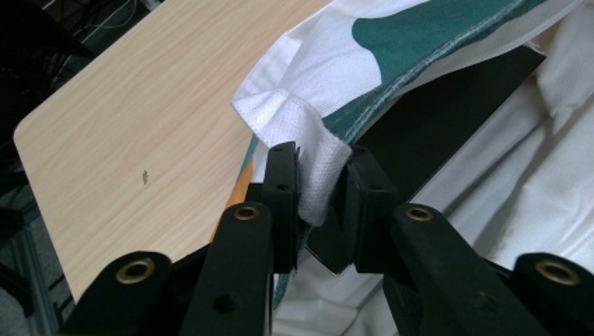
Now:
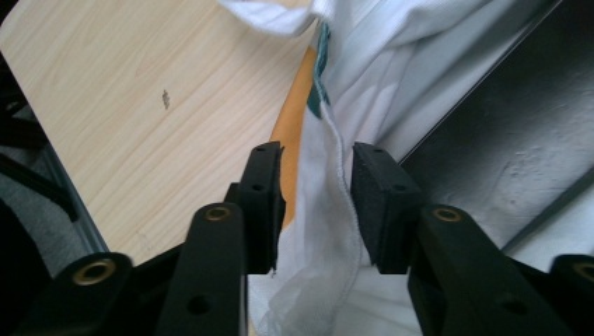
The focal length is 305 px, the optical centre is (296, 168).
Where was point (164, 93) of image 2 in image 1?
[144, 172]
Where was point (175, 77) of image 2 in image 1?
[155, 160]
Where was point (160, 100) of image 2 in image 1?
[140, 177]
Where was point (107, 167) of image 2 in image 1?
[88, 231]
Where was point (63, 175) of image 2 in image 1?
[29, 264]
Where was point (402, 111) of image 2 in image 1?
hidden
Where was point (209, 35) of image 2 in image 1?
[184, 131]
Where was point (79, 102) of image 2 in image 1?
[73, 180]
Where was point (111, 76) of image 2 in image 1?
[104, 159]
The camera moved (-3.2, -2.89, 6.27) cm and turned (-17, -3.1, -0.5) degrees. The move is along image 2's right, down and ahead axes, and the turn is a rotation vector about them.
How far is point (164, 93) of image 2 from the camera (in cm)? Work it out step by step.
Match in image 1: (144, 172)
Lens distortion: small
With the camera's turn undone = (144, 172) rotated by (17, 3.1, 0.5) degrees = (159, 79)
Shift in y = 79 - 93 = -14 px
Pixels from centre = 79 - 168 = -89 px
Depth = (focal length * move down - pixels from centre * move ahead) / shift = (305 * (-2.89) - (-89) * 6.27) / (-14) = (-881.45 - (-558.03)) / (-14) = -323.42 / (-14) = 23.1 cm
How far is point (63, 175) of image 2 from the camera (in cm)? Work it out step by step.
Match in image 1: (29, 264)
Lens distortion: small
With the camera's turn undone = (29, 264) rotated by (17, 3.1, 0.5) degrees = (67, 166)
Shift in y = 166 - 175 = -9 px, too small to triangulate
Estimated depth ≈ 107.0 cm
